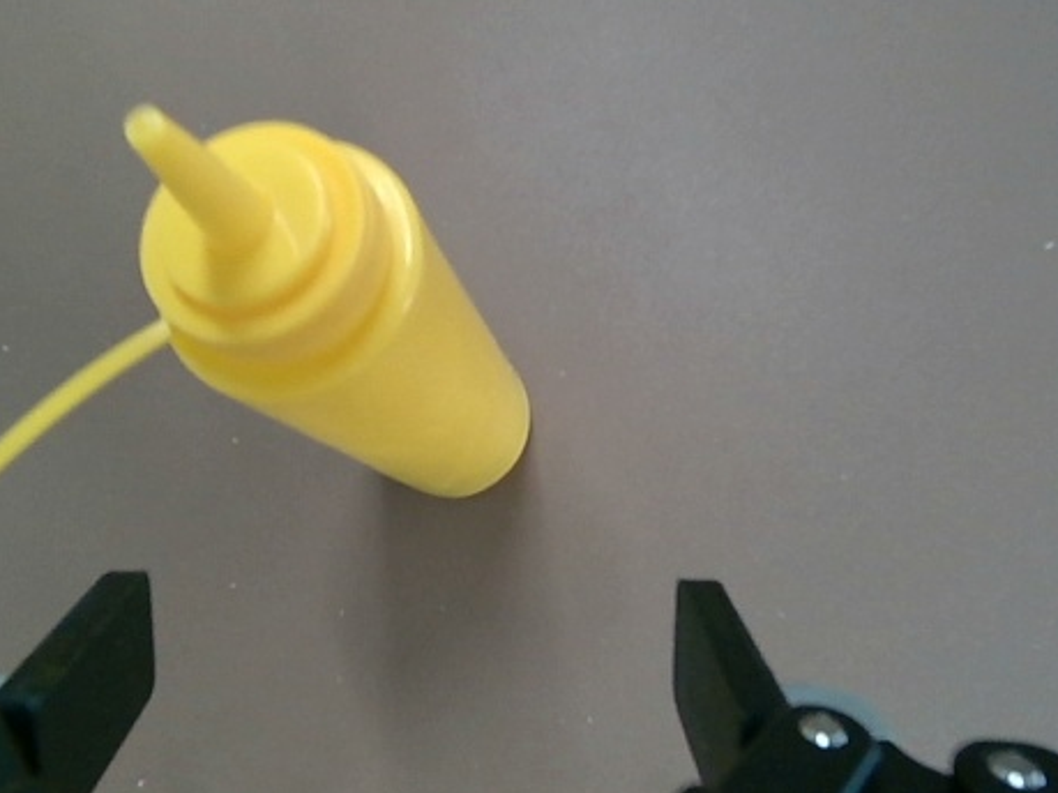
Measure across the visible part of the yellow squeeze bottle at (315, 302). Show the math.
Real size ≈ 4.6 cm
Edges: (260, 411), (384, 166)
Size in pixels = √((384 - 260)² + (411 - 166)²) = 275 px
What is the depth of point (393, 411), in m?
0.167
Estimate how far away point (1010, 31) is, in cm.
27.9
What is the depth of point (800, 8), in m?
0.298
